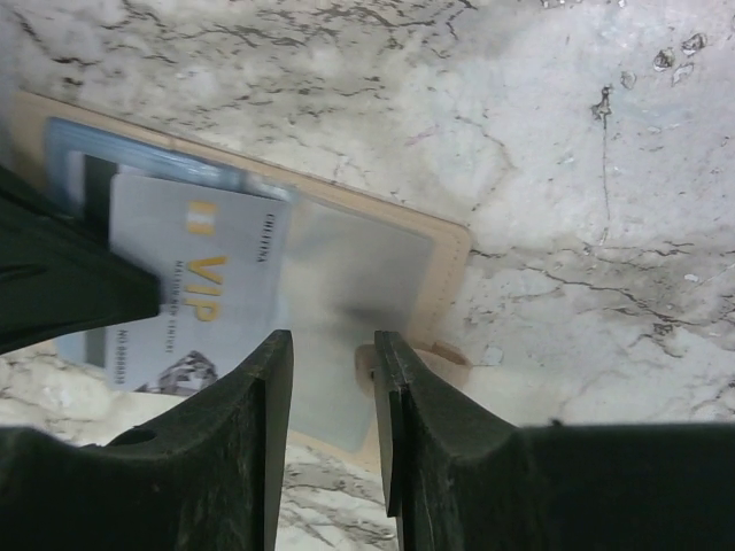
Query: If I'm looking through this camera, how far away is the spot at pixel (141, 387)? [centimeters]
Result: About 18.4 centimetres.
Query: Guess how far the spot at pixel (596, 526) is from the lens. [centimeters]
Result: The depth is 3.0 centimetres.
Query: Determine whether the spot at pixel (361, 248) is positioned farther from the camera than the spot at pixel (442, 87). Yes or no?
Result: Yes
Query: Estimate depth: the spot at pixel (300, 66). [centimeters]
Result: 14.7 centimetres.
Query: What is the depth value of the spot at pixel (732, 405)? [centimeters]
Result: Somewhere near 16.1 centimetres.
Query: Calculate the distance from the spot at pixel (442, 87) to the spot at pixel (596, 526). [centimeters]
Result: Close to 13.2 centimetres.
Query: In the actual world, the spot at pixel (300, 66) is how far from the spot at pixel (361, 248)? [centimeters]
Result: Around 5.9 centimetres, point to point.
